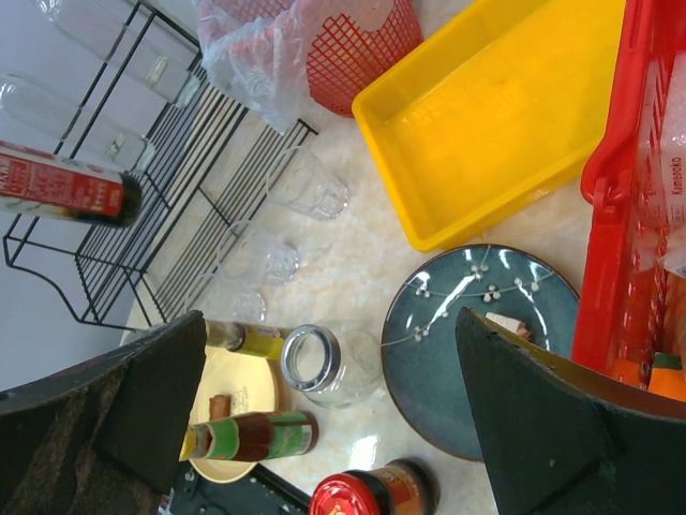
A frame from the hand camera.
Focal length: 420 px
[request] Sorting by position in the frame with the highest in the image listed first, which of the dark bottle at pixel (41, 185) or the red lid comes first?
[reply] the dark bottle
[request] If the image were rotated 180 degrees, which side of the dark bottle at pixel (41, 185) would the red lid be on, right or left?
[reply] left
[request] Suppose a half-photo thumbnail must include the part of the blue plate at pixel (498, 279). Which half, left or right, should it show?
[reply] right
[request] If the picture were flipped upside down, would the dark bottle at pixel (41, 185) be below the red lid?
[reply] yes
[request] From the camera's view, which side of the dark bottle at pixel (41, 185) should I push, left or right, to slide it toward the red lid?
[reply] left
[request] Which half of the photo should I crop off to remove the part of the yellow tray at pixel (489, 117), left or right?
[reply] right
